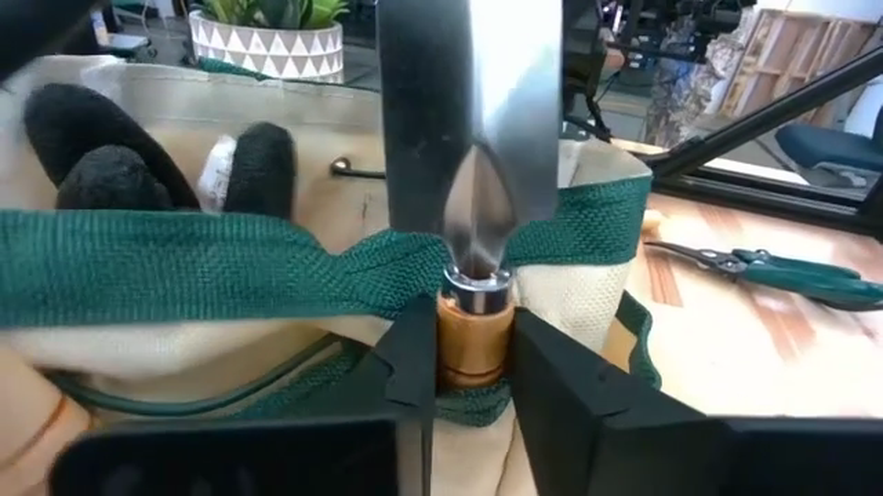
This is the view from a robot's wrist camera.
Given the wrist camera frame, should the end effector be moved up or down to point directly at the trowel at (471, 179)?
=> The gripper should go up.
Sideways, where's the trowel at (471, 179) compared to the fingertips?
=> Just about 6 millimeters left.
